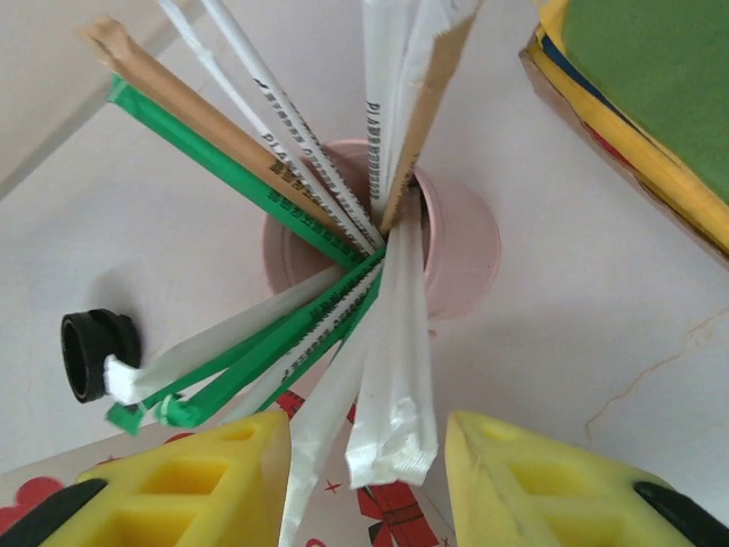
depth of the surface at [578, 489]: 6.8 centimeters.
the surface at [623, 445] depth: 24.5 centimeters.
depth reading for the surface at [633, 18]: 19.4 centimeters.
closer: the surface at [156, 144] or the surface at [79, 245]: The surface at [156, 144].
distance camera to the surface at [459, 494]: 8.2 centimeters.
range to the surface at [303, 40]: 35.6 centimeters.
